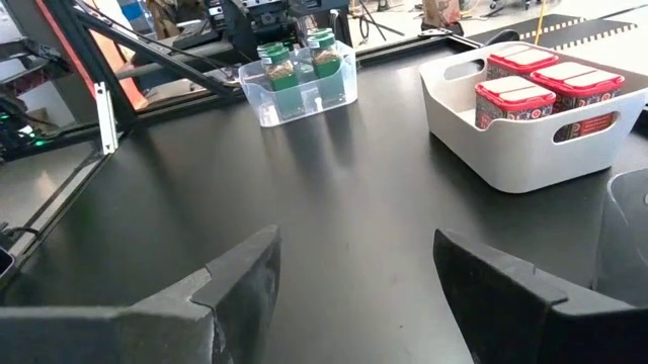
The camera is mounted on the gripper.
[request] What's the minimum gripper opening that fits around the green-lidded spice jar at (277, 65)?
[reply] ~4.3 centimeters
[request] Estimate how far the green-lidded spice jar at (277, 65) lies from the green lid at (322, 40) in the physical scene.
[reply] ~8.1 centimeters
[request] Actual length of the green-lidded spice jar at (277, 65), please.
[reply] ~11.3 centimeters
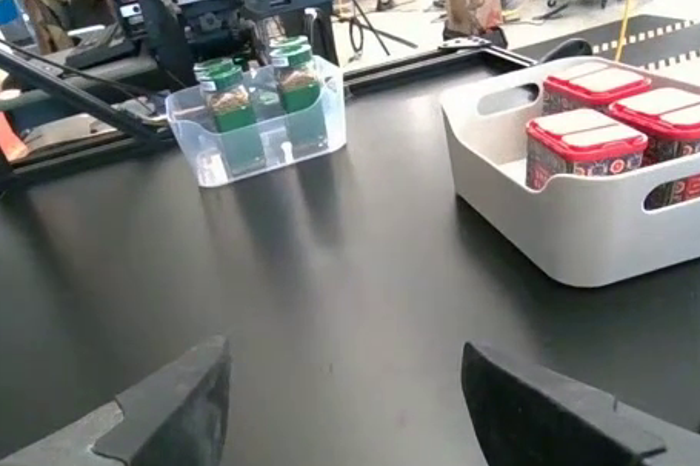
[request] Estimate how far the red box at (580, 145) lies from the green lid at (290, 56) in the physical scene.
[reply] ~33.1 centimeters
